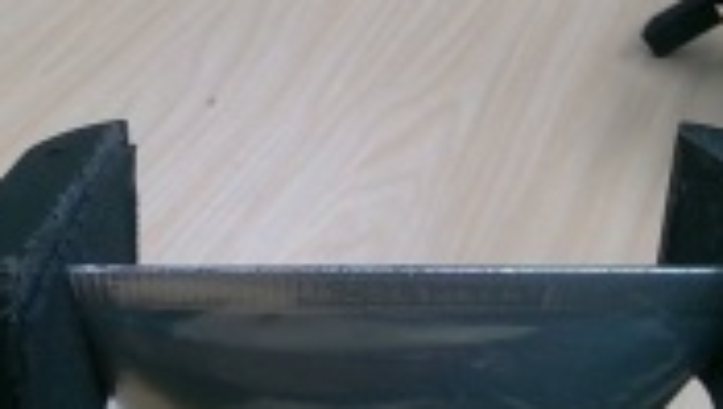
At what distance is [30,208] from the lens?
79mm

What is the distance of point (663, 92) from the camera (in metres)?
0.484

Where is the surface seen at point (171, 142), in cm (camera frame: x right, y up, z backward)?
(-9.1, 3.0, -42.4)

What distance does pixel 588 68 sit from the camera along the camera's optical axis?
19.33 inches

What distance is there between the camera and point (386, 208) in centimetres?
41.2

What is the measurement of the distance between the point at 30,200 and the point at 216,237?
31.3 centimetres

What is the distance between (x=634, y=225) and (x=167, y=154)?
21.9cm

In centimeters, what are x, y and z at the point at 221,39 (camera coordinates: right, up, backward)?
(-7.6, 8.9, -47.5)

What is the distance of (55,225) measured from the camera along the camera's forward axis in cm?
7.7

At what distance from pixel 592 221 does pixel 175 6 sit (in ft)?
0.819

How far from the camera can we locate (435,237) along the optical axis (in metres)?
0.404

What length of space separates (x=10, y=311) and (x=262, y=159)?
35.8 cm

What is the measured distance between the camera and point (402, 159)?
17.04 inches

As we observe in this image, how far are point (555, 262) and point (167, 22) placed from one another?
240 millimetres

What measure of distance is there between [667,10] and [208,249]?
0.918ft

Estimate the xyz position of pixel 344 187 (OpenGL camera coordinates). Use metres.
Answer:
(-0.008, 0.008, -0.416)

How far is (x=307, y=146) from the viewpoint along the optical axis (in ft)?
1.416

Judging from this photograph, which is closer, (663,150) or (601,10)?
(663,150)

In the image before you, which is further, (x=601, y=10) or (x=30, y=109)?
(x=601, y=10)

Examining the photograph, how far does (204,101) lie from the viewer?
0.443m
